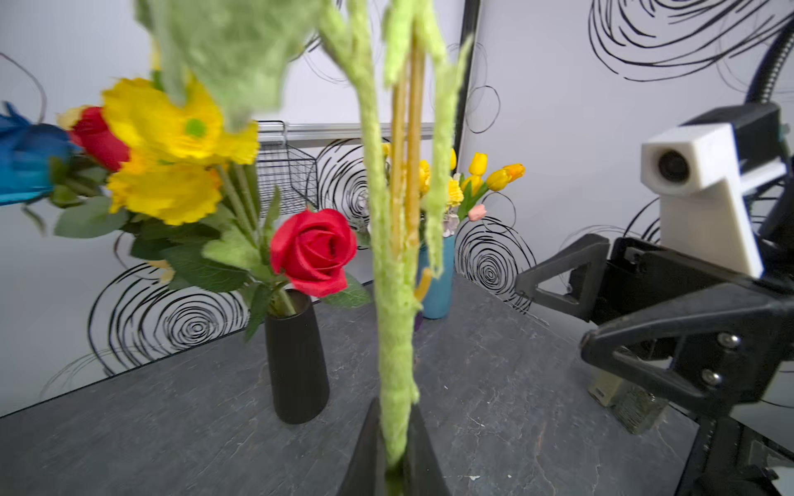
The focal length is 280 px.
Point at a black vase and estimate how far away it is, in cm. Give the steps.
Pixel: (296, 360)
Edges: (268, 360), (323, 352)
Apparent size = sqrt((323 - 268)^2 + (360 - 352)^2) = 56 px
Actual size: about 8.2 cm
Depth = focal length * actual size / apparent size = 280 * 8.2 / 56 = 41.0 cm
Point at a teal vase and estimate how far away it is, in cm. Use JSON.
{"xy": [436, 304], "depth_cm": 70.3}
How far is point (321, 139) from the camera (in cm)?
65.8
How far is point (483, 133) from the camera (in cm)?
81.5
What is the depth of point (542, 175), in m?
0.704
